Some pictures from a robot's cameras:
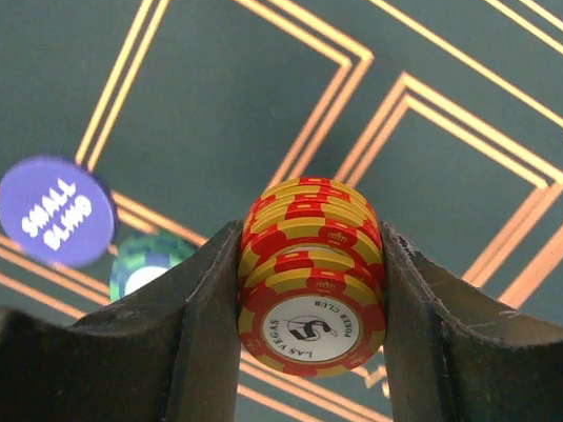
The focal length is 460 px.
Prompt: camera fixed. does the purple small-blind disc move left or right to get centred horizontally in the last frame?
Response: right

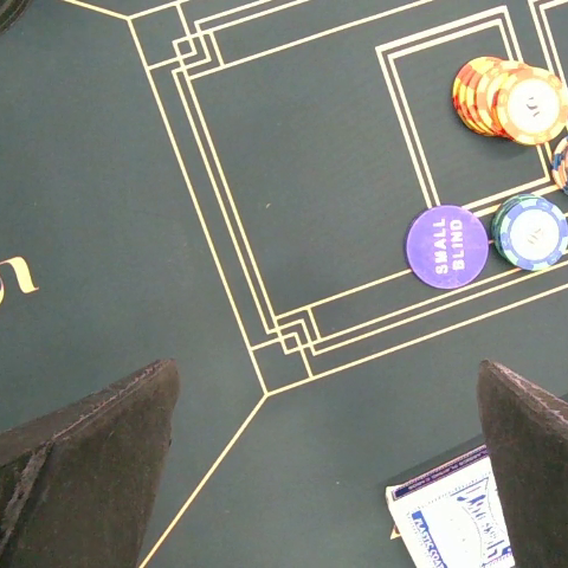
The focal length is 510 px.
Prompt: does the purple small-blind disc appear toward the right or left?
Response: right

